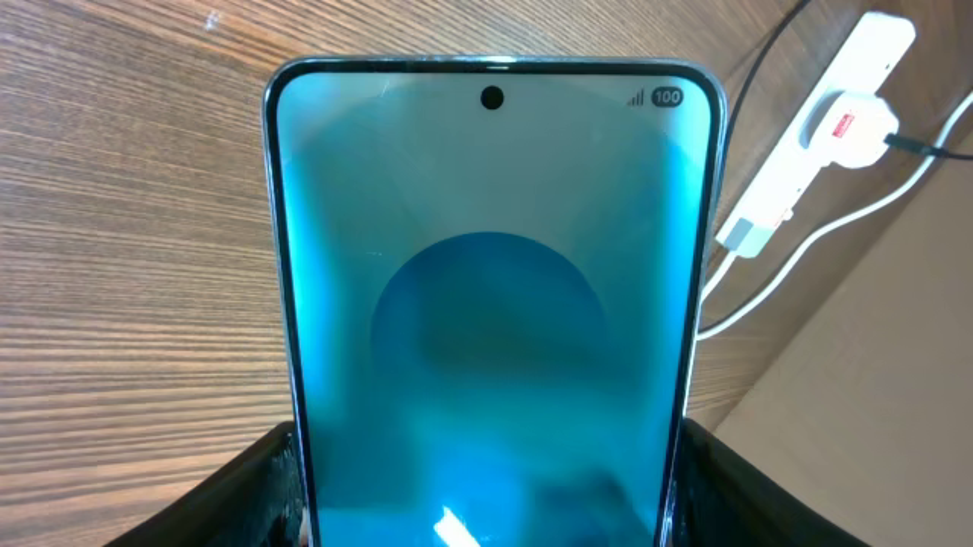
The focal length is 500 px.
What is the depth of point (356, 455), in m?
0.087
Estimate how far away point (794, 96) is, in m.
0.383
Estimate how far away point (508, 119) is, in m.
0.072
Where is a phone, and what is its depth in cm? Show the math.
Pixel: (494, 183)
Edges: (283, 302), (698, 302)
Apparent size = 698 - 283 = 415 px
Actual size ≈ 6.7 cm
Depth = focal length · actual size / apparent size = 500 · 6.7 / 415 = 8.1 cm
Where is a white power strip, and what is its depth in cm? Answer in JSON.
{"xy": [884, 35], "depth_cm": 36.2}
